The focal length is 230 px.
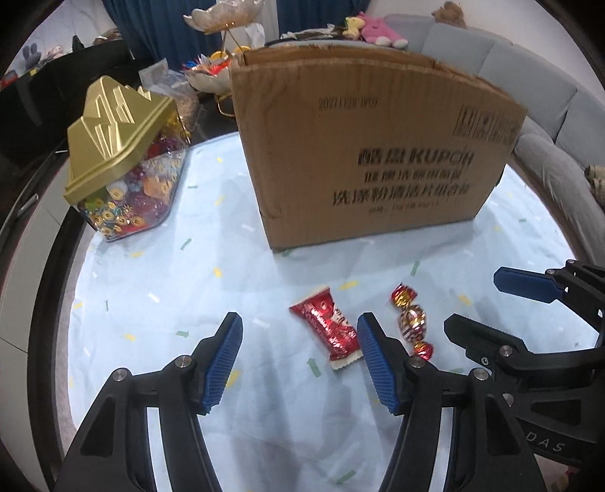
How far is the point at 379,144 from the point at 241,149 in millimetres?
246

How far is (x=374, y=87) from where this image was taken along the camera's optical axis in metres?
0.091

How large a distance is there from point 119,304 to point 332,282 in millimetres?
214

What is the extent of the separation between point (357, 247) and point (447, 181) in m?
0.098

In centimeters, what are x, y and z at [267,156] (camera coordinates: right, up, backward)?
(-1.8, 5.7, -12.1)

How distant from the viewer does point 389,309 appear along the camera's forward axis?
169 mm

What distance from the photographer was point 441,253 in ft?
0.628

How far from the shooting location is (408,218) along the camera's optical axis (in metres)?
0.189

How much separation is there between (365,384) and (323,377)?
0.030 meters

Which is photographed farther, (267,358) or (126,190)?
(126,190)

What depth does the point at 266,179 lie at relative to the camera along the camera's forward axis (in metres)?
0.135

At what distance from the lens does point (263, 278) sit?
0.191 m

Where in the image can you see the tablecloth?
(159, 302)

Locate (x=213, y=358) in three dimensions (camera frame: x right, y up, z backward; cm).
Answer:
(-3.4, -3.9, -8.0)

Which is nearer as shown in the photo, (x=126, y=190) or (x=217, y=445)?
(x=217, y=445)

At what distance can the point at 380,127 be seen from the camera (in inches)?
4.46

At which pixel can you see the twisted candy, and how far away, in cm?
[411,322], 14.8 cm

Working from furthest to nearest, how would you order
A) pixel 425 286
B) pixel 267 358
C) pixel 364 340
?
pixel 425 286, pixel 267 358, pixel 364 340

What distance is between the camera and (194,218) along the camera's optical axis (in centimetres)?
23.7

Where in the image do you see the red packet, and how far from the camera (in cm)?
(326, 323), 15.1 cm
